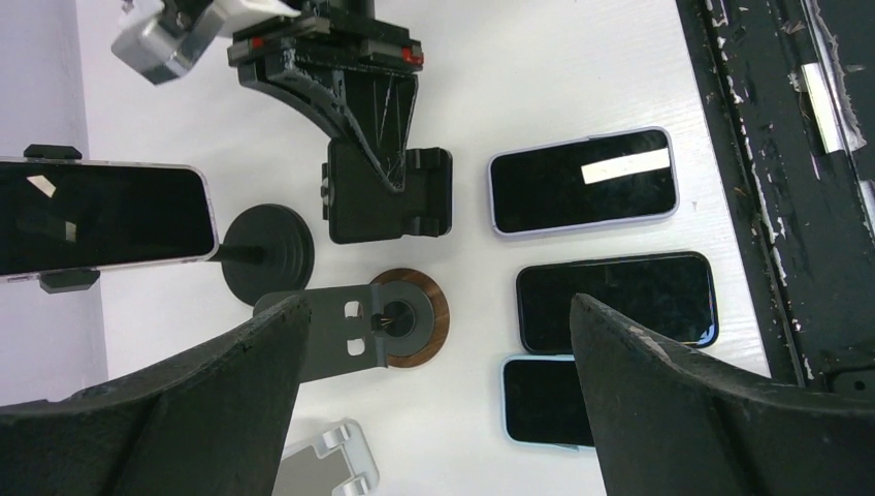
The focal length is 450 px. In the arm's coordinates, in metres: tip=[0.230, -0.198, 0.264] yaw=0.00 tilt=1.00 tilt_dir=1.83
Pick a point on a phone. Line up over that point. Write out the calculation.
Phone: at (654, 286)
Where the gripper would land: (546, 288)
Error right in the image ≈ 0.084 m
Error up in the image ≈ 0.001 m
Image right, in the arm's axes = (cos(yaw), sin(yaw)) = (cos(0.00), sin(0.00)) = (1.000, 0.000)
Image up, in the arm's axes = (-sin(yaw), cos(yaw)) = (0.000, 1.000)
Move = error right × image right + error up × image up = 0.084 × (1.000, 0.000) + 0.001 × (0.000, 1.000) = (0.084, 0.001) m
Target = tip + move = (0.230, -0.198) + (0.084, 0.001) = (0.314, -0.197) m
Distance to move = √(0.084² + 0.001²) = 0.084 m
Lined up before the move (within 0.02 m)? 0.084 ≥ 0.02, so no
